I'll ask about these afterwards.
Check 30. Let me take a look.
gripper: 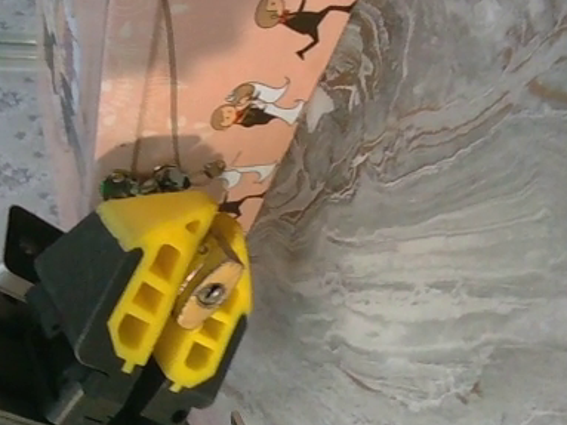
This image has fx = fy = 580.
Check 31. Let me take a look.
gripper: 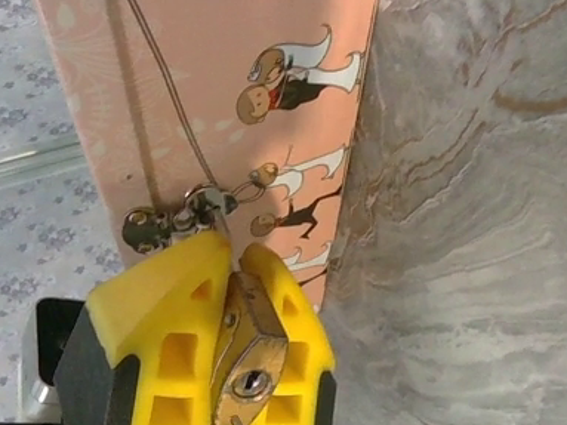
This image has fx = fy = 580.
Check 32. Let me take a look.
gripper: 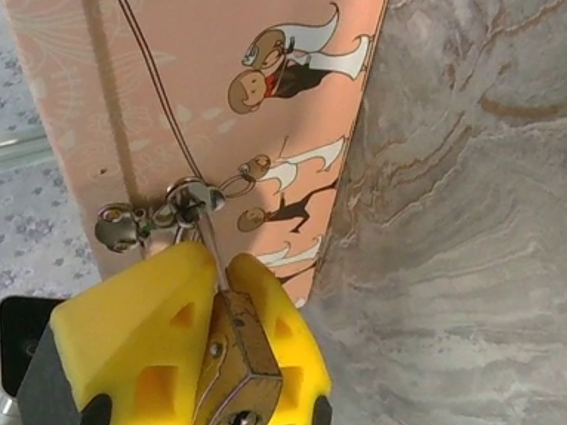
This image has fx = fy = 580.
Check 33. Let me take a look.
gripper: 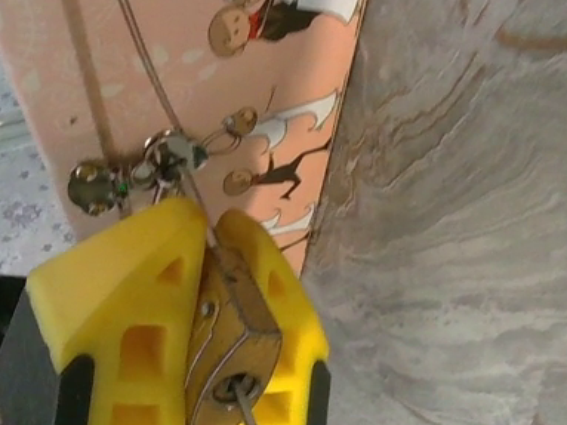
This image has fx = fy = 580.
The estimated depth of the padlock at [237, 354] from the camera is 10 centimetres.
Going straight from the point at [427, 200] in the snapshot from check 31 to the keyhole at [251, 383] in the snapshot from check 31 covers 7 centimetres.
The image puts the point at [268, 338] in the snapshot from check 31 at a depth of 12 centimetres.
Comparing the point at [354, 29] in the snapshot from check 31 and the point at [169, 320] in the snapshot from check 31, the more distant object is the point at [354, 29] in the snapshot from check 31.
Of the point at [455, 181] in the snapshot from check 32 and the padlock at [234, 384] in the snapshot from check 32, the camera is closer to the padlock at [234, 384] in the snapshot from check 32.
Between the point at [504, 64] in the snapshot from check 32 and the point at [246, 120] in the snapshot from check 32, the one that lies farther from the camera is the point at [246, 120] in the snapshot from check 32.
